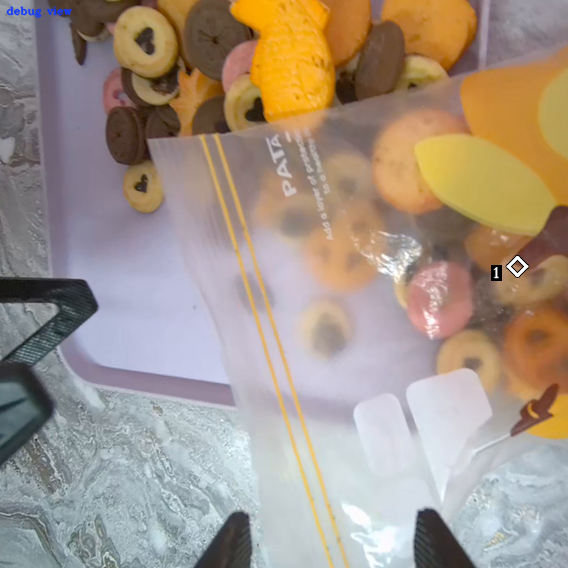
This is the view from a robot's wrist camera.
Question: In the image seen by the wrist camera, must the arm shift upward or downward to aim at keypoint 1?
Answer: up

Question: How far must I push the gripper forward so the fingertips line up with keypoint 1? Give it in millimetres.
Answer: 69

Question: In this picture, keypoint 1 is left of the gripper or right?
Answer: right

